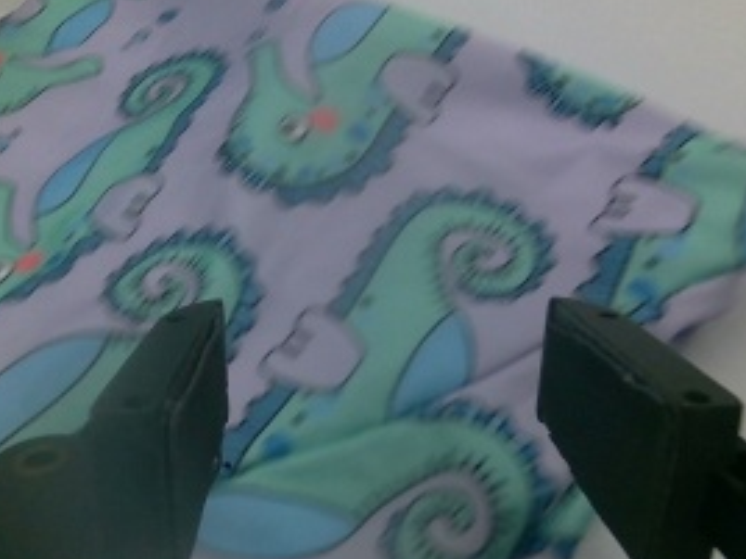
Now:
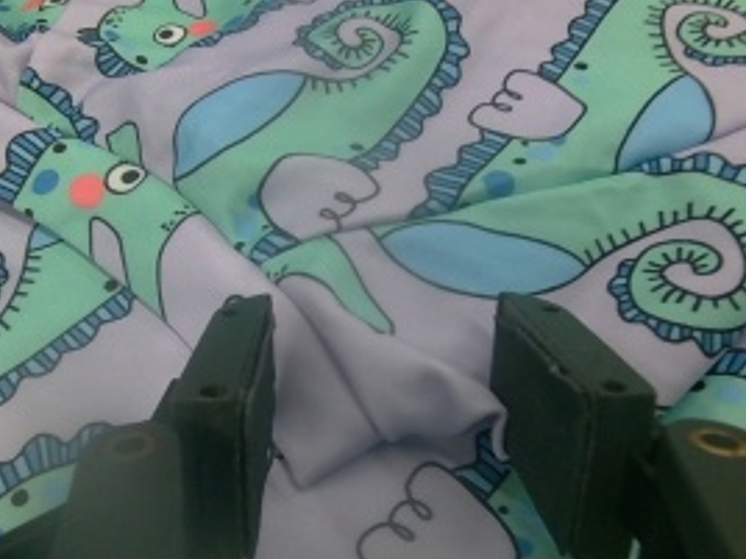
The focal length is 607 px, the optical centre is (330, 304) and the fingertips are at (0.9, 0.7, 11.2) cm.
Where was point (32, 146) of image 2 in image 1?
out of view
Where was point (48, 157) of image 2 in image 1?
out of view
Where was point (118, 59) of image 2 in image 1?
out of view
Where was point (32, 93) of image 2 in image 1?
out of view
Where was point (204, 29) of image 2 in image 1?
[30, 264]
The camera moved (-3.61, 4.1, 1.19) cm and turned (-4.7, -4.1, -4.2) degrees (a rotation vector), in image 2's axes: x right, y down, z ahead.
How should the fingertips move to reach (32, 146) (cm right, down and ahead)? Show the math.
Match in image 1: out of view, so can't triangulate
Estimated depth: about 13.8 cm
Right of the camera = (x - centre x) * depth / focal length = (32 - 330) * 13.8 / 607 = -6.8 cm
Down from the camera = (y - centre y) * depth / focal length = (146 - 304) * 13.8 / 607 = -3.6 cm
Offset = (right, down, depth) - fingertips = (-6.8, -3.6, 13.8) - (0.9, 0.7, 11.2) = (-7.7, -4.3, 2.6) cm
If I closed now, would that point be between the fingertips? no
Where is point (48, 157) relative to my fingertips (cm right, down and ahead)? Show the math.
Match in image 1: out of view, so can't triangulate
Estimated depth: about 13.7 cm
Right of the camera = (x - centre x) * depth / focal length = (48 - 330) * 13.7 / 607 = -6.4 cm
Down from the camera = (y - centre y) * depth / focal length = (157 - 304) * 13.7 / 607 = -3.3 cm
Offset = (right, down, depth) - fingertips = (-6.4, -3.3, 13.7) - (0.9, 0.7, 11.2) = (-7.3, -4.0, 2.5) cm
If I closed now, would that point be between the fingertips? no
